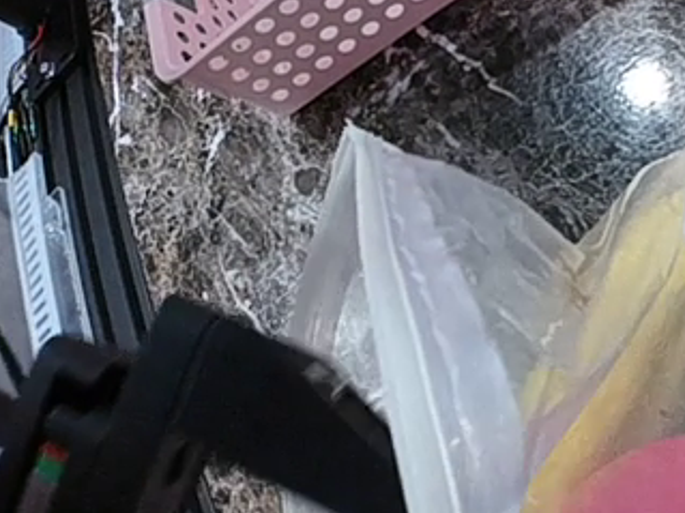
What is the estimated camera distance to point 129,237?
1.508 feet

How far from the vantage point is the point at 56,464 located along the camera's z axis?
4.20 inches

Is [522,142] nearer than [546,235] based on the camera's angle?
No

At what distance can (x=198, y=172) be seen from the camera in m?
0.430

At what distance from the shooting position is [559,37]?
31.1 cm

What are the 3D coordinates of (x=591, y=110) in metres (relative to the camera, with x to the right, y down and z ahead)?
(0.105, -0.062, 0.296)

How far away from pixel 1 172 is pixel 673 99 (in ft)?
1.732

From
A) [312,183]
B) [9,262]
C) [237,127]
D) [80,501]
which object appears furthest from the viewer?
[9,262]

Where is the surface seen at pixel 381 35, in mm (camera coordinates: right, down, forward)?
(18, -109, 351)

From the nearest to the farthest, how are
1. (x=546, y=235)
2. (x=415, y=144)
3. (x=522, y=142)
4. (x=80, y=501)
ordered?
(x=80, y=501) < (x=546, y=235) < (x=522, y=142) < (x=415, y=144)

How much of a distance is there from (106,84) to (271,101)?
20.3 cm

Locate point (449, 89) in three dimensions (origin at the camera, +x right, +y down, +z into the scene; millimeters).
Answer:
(50, -79, 339)

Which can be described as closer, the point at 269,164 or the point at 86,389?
the point at 86,389

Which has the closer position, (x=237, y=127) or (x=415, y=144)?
(x=415, y=144)

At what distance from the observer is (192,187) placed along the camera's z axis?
0.431 meters

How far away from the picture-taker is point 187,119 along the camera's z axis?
1.470ft

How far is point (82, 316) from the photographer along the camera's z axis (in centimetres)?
46.8

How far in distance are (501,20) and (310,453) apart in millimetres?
275

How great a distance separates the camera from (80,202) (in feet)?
1.640

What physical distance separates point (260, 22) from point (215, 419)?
0.245 m

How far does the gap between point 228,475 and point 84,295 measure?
176 mm

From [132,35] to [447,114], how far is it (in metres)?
0.284

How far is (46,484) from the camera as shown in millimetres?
106
